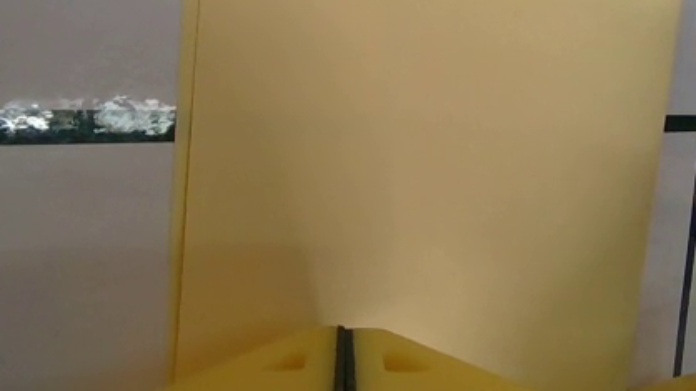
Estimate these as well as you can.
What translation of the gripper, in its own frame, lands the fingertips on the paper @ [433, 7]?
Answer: right 0.5 inches / up 1.6 inches / forward 1.3 inches
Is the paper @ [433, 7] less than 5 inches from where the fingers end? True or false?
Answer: true
